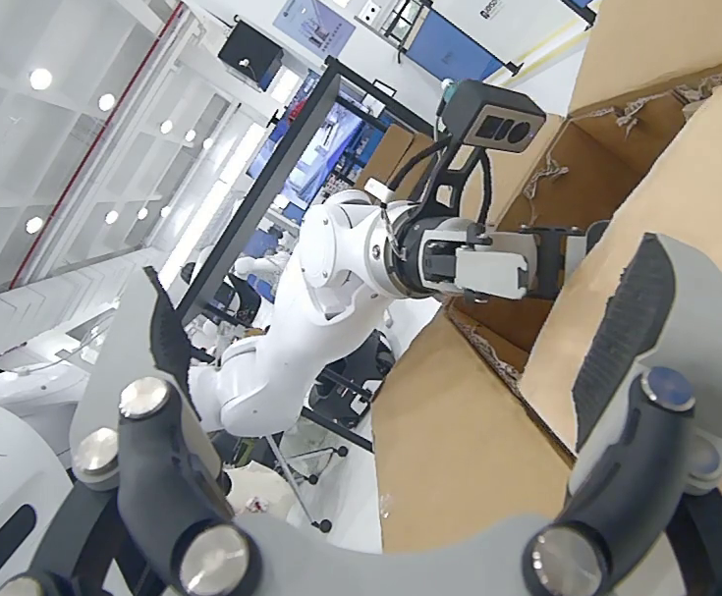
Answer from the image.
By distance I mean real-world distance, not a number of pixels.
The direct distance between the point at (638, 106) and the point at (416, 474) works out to 31.4 cm.
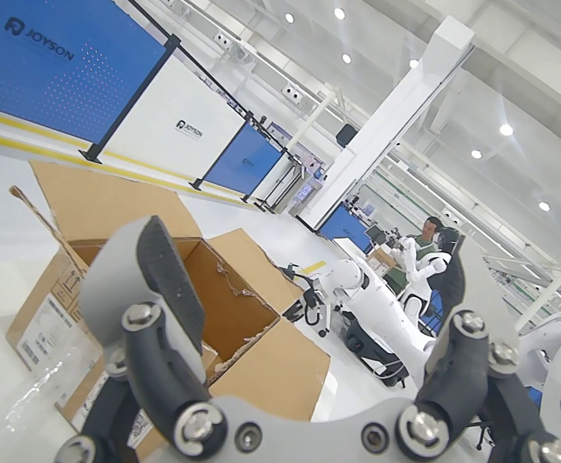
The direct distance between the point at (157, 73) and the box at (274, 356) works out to 260.7 cm.
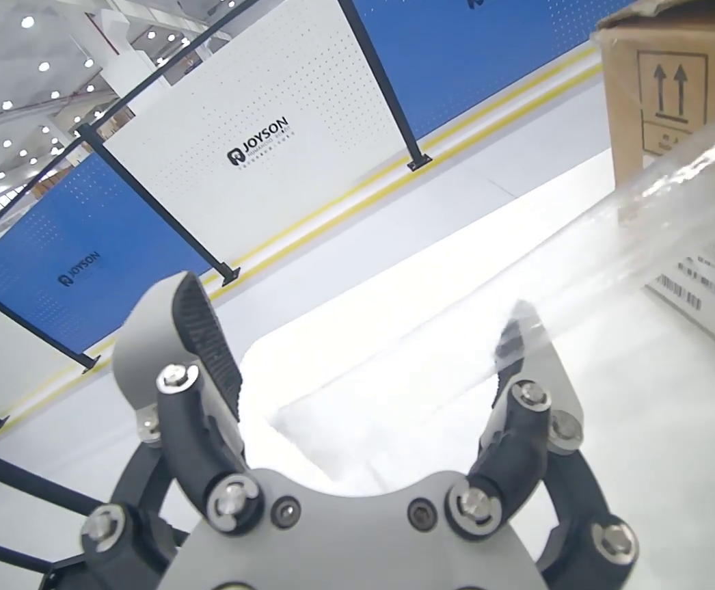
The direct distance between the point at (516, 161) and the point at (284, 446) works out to 161.5 cm.
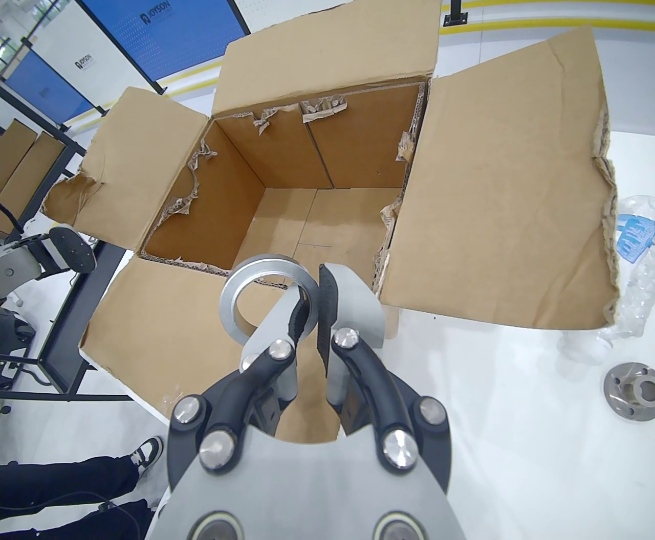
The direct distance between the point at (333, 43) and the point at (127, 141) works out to 29.4 cm.
